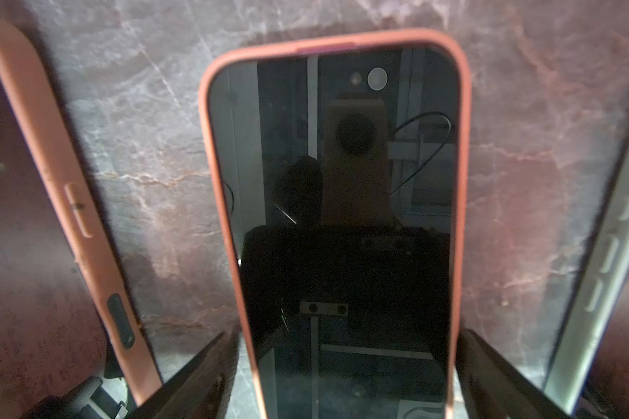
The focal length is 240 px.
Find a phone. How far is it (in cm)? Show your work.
Location: (304, 172)
Edge pixels: (222, 230), (463, 227)
Size in pixels = √((463 − 222)² + (230 − 227)²) = 241 px
Real size ≈ 7.6 cm
Depth = focal length × real size / size in pixels = 240 × 7.6 / 241 = 7.6 cm
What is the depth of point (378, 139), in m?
0.068
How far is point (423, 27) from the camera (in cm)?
7.0
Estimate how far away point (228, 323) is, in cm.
9.8
